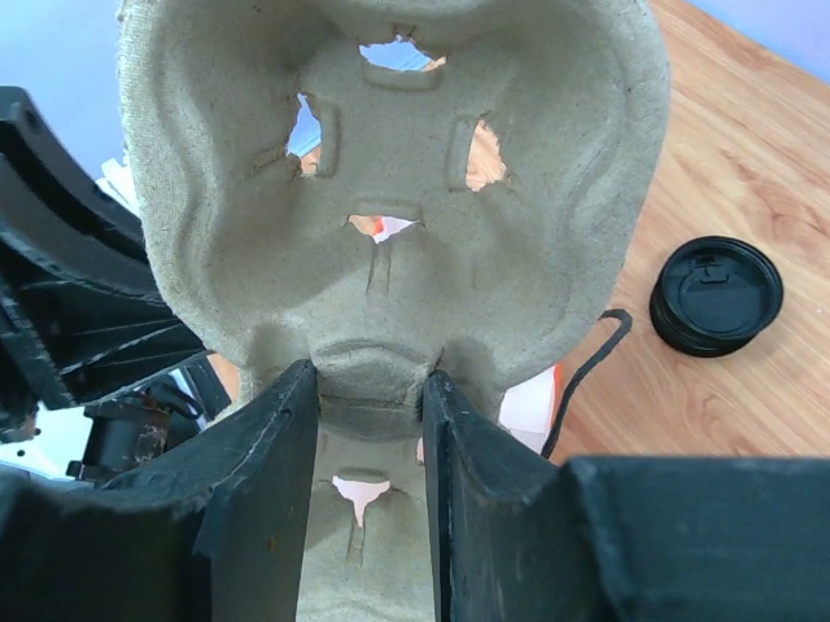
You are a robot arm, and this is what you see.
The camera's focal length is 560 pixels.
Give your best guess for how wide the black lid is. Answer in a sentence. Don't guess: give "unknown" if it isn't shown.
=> That'd be about 107 millimeters.
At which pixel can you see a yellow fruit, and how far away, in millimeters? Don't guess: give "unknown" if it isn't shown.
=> unknown
